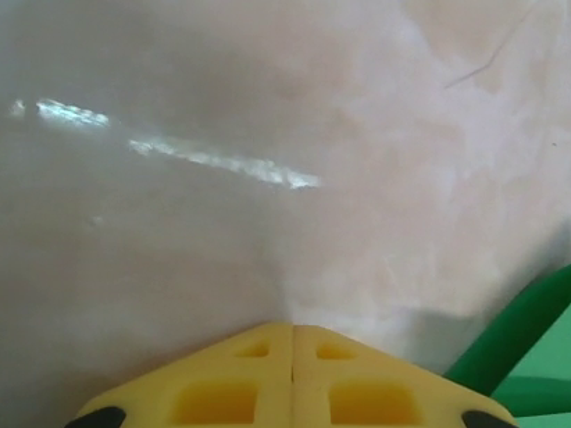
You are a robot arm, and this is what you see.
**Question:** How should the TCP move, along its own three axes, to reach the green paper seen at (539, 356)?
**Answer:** 0.058 meters to the right, 0.027 meters down, 0.025 meters forward.

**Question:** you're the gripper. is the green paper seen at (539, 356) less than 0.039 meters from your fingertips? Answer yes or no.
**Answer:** No.

